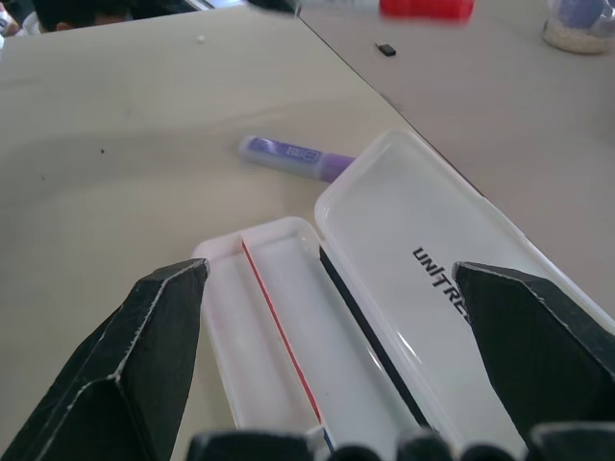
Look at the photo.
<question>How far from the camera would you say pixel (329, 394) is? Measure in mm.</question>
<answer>Its depth is about 203 mm.</answer>
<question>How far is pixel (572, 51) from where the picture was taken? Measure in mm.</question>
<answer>Approximately 471 mm.</answer>
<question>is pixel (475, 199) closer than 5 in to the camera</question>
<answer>no</answer>
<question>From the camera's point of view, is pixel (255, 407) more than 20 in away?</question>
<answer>no</answer>
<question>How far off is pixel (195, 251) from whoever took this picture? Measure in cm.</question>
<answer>Pixel (195, 251) sits about 26.5 cm away.</answer>
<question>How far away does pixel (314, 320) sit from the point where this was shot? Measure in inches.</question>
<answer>Roughly 9.0 in from the viewpoint.</answer>
